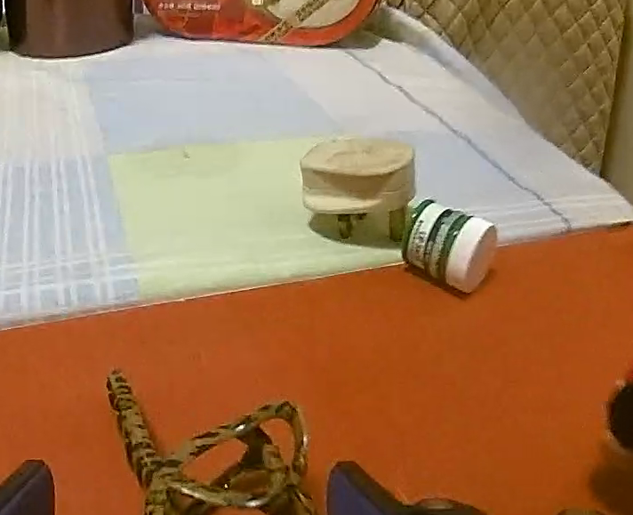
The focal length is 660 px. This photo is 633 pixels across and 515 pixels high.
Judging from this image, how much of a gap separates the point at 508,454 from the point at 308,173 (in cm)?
14.8

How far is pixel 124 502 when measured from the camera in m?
0.176

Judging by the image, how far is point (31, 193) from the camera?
316mm

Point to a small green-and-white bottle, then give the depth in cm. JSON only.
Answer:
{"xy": [446, 241], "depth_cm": 26.9}

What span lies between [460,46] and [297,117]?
0.355 m

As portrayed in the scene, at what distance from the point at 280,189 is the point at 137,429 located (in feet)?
0.579

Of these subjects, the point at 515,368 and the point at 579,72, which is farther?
the point at 579,72

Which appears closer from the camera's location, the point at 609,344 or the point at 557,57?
the point at 609,344

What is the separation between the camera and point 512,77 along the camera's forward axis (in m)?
0.756

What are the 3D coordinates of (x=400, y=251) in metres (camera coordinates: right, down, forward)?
(0.039, -0.003, 0.303)

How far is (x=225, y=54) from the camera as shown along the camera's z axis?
0.519 meters

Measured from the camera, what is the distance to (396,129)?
42.2 centimetres

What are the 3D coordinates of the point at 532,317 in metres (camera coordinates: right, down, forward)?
(0.093, 0.024, 0.273)

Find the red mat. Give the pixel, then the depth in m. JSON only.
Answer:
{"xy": [388, 352], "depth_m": 0.244}

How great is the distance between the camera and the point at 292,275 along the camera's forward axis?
278 mm

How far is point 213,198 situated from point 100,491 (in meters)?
0.177

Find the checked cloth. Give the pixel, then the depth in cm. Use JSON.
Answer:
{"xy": [51, 174], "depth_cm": 33.2}

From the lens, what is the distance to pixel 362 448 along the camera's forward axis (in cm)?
20.5

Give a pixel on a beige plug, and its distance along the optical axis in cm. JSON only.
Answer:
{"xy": [357, 188], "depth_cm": 28.5}

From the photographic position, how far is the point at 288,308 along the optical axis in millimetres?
261

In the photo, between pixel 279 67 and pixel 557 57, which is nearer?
pixel 279 67
